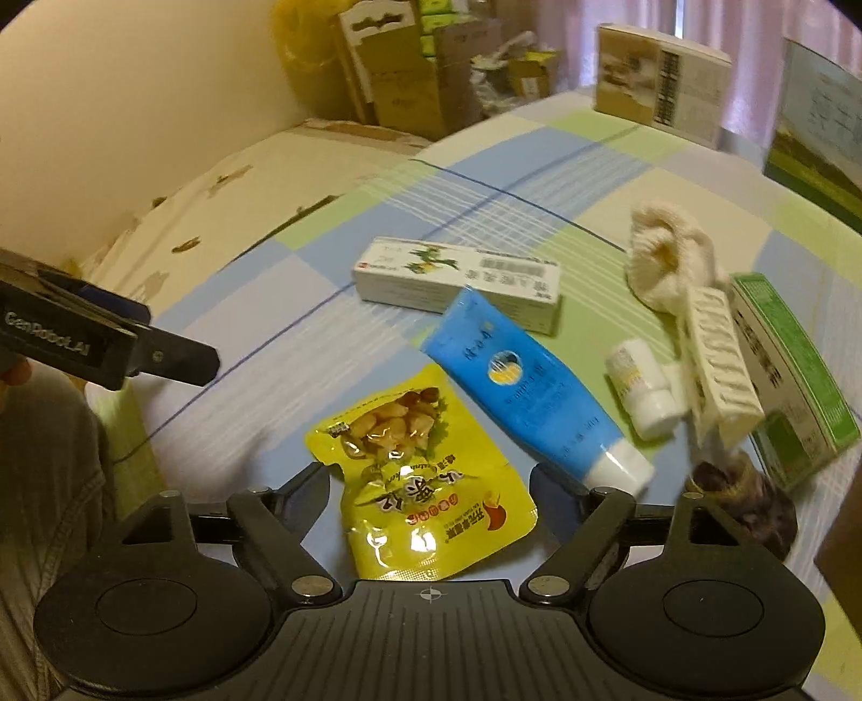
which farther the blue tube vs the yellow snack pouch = blue tube
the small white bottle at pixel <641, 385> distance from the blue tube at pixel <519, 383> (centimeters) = 5.9
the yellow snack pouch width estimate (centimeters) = 7.0
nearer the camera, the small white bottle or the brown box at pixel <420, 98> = small white bottle
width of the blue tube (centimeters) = 4.0
